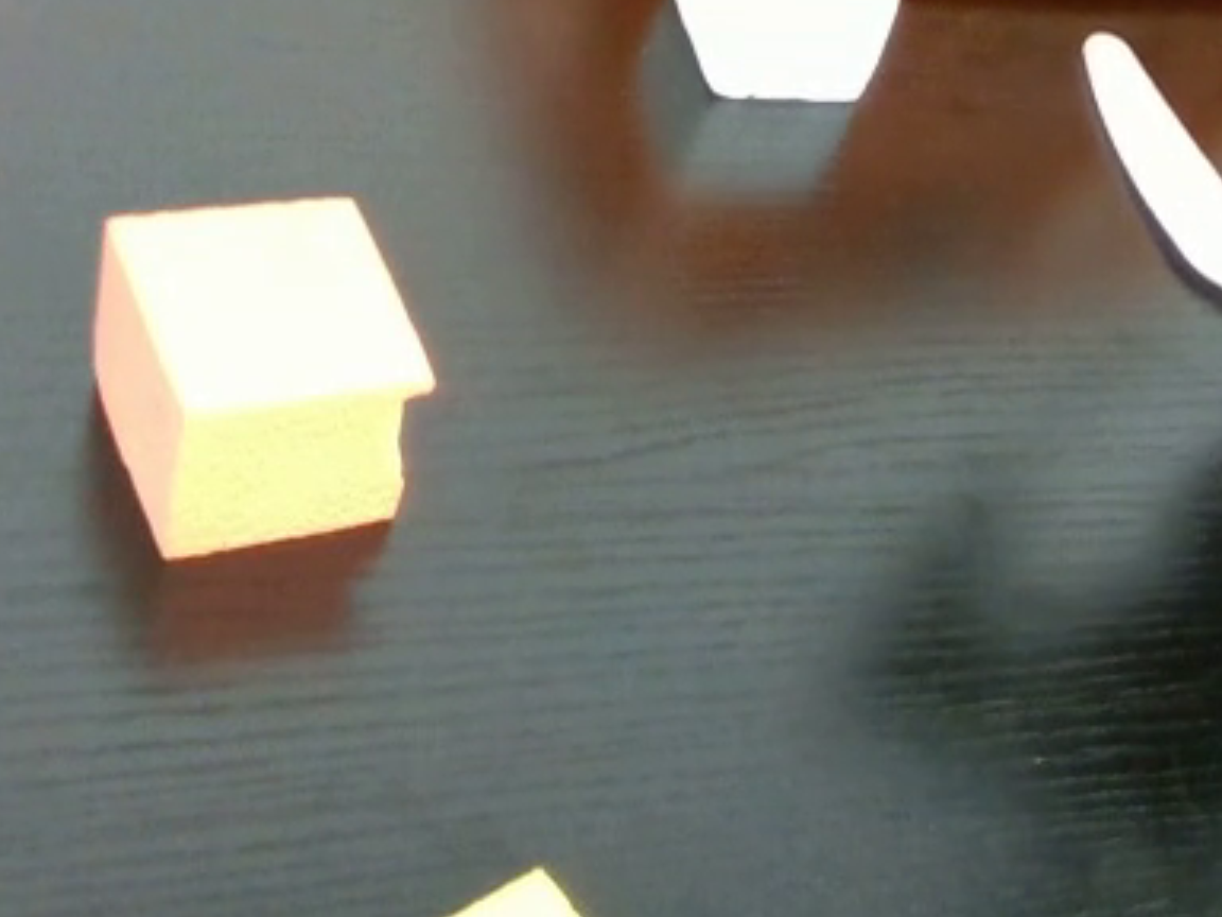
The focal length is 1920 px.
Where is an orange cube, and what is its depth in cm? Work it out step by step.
Pixel: (256, 351)
Endpoints: (234, 208), (293, 537)
Size in pixels = √((293 − 234)² + (537 − 208)²) = 334 px
Actual size ≈ 5.1 cm
Distance from the camera = focal length × actual size / size in pixels = 1920 × 5.1 / 334 = 29.3 cm
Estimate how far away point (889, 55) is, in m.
0.437
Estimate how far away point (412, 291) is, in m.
0.347
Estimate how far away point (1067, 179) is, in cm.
43.5
